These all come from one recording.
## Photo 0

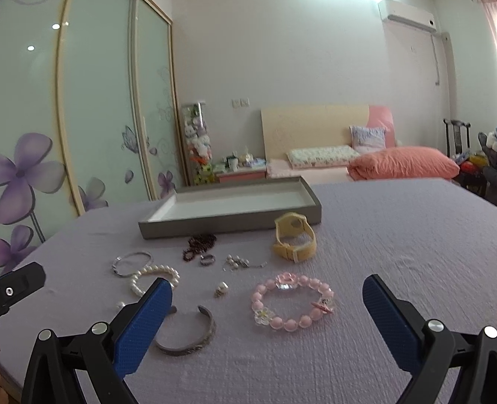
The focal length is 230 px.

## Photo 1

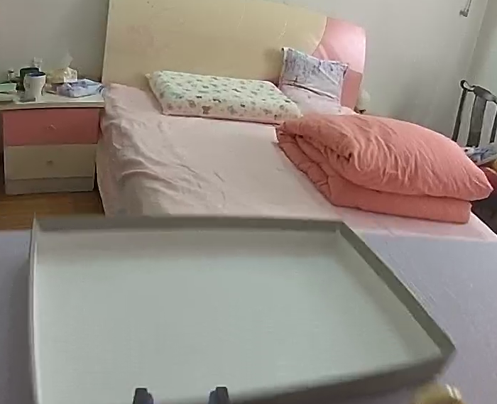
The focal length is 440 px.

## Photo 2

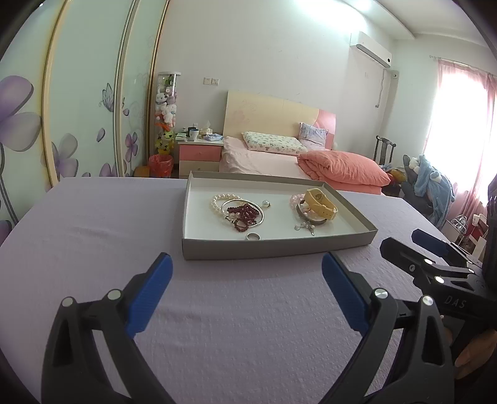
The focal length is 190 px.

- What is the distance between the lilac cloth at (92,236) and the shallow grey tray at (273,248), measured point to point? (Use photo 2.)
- Roughly 26.7 centimeters.
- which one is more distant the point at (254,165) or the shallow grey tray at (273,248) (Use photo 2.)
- The point at (254,165).
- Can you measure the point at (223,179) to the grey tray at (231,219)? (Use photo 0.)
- Roughly 184.0 centimeters.
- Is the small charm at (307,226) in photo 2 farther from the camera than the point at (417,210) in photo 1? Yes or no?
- No.
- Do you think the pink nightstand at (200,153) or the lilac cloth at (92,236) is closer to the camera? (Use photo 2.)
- The lilac cloth.
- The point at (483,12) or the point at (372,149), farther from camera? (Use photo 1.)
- The point at (483,12).
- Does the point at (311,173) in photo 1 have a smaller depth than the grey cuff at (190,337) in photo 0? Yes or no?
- No.
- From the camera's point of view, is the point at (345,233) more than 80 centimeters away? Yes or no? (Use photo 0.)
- No.
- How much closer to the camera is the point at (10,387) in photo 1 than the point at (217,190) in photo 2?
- 15.3 centimeters.
